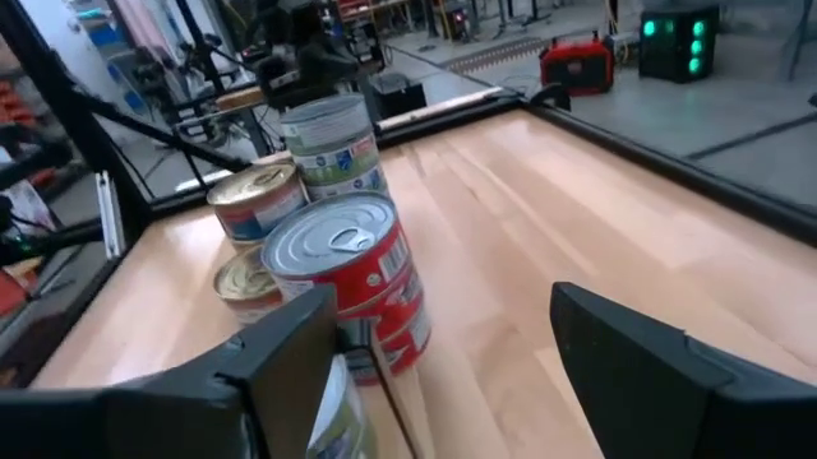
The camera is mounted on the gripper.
Distance the end effector must still advance to draw even with the salmon can seen at x=336, y=246? Tell me briefly. Around 13.4cm forward.
Which direction, left or right, aligns the end effector with the red-labelled tin seen at x=392, y=306? Tell me briefly. That's left.
what's the side-to-side gap from the fingers to the salmon can seen at x=336, y=246
Tell me briefly. That's 5.4cm left.
How far away does the red-labelled tin seen at x=392, y=306 sit from the point where this was shot? Tell me briefly. Estimated at 25.6cm.
